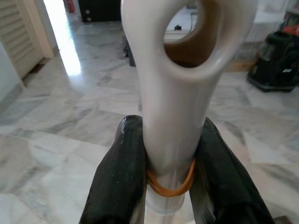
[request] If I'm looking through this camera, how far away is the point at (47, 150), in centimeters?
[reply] Around 103.7 centimeters.
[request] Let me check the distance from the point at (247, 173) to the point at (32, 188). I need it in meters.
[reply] Around 1.044 meters.
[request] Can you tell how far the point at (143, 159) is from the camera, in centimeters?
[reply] Around 6.6 centimeters.
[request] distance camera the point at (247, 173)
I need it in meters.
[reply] Around 0.072 meters.
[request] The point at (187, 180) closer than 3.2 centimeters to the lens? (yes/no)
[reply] No.
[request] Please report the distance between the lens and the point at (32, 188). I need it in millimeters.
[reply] Around 868 millimeters.
